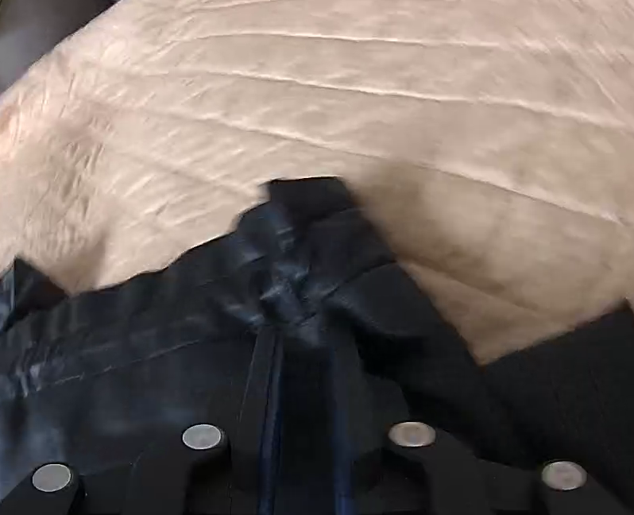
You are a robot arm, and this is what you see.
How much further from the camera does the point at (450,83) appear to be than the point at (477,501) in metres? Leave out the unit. 0.091
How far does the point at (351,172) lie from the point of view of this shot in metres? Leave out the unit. 0.161
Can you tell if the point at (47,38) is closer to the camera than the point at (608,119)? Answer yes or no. No.
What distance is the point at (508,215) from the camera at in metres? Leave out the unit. 0.122
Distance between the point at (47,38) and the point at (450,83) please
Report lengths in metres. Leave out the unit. 0.397
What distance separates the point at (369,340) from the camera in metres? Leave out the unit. 0.115
